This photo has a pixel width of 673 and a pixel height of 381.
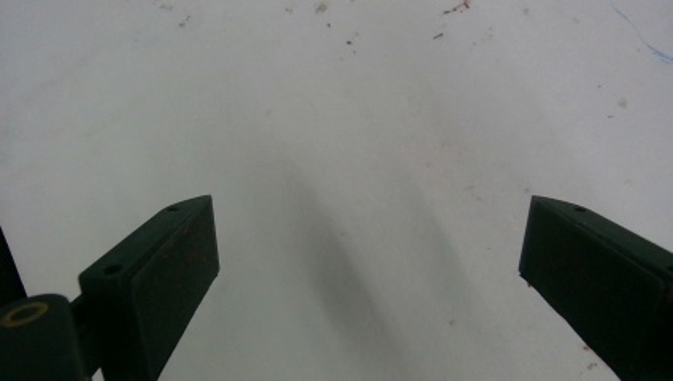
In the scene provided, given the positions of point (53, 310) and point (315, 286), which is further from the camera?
point (315, 286)

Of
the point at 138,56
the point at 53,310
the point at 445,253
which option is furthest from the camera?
the point at 138,56

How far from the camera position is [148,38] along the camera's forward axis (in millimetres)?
170

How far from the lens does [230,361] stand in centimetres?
15.0

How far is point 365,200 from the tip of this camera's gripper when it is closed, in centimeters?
4.2

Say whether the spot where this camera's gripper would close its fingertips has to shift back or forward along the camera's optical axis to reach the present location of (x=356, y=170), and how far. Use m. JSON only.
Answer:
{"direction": "forward", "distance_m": 0.044}

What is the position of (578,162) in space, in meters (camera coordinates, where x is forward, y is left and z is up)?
(0.150, -0.107, 0.012)

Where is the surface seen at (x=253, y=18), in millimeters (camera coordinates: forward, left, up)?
(168, 40, 84)

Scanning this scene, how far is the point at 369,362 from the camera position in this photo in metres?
0.146

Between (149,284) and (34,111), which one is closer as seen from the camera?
(149,284)

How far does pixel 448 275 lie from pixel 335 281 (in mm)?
49

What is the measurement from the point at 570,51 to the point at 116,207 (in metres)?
0.222

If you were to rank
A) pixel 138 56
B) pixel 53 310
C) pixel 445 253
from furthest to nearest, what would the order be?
pixel 138 56 > pixel 445 253 > pixel 53 310

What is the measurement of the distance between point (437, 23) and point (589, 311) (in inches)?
5.42

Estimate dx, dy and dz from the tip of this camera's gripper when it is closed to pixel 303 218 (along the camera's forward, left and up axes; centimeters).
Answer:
(4.3, 2.3, -0.6)

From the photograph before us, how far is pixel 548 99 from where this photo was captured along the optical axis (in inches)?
6.09

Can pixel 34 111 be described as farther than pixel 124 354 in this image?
Yes

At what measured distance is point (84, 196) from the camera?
163mm

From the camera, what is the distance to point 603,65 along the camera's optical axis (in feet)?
0.508

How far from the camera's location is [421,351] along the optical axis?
0.145 metres

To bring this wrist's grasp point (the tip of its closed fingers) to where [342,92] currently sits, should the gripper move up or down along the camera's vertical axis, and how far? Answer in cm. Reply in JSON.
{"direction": "up", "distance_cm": 5.2}

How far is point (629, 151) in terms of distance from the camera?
5.89 inches

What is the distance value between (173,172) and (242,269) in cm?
5.6

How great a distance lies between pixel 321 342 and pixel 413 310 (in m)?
0.042

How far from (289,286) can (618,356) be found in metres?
0.114

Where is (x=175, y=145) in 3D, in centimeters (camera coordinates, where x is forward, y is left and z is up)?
(16.3, 7.6, 2.1)

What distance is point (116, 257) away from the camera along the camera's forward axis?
0.066 m
